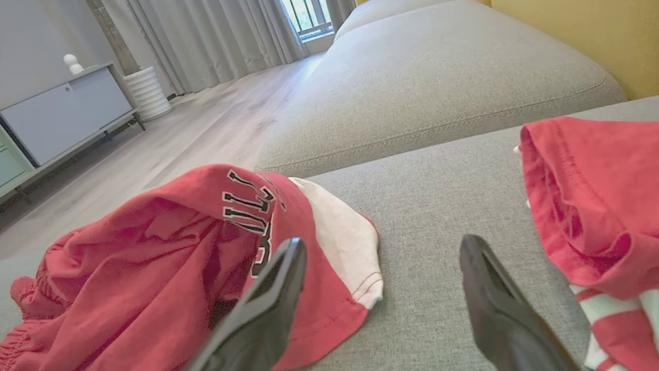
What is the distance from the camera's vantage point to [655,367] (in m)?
0.112

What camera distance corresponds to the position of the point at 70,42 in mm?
3078

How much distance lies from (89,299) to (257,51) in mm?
3844

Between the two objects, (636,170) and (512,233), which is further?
(512,233)

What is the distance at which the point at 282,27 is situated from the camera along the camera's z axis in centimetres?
361.3

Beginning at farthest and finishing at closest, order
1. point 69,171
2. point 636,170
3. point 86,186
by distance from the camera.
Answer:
point 69,171
point 86,186
point 636,170

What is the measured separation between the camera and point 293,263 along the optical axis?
0.098 meters

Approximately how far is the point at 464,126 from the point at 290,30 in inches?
134.82

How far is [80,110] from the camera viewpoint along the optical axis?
2.563 metres

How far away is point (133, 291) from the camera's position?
0.635 ft

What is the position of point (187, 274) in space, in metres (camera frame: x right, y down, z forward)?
(-0.068, 0.043, 0.188)

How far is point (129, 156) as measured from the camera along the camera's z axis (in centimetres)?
250.3

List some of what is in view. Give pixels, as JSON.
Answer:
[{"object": "wood floor", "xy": [191, 134]}]

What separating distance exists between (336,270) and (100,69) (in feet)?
10.240

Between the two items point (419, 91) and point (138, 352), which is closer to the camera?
point (138, 352)

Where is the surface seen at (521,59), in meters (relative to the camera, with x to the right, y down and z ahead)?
(0.289, -0.191, 0.558)

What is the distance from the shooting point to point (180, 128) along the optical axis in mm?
2734

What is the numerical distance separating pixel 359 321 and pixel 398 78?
0.521 meters
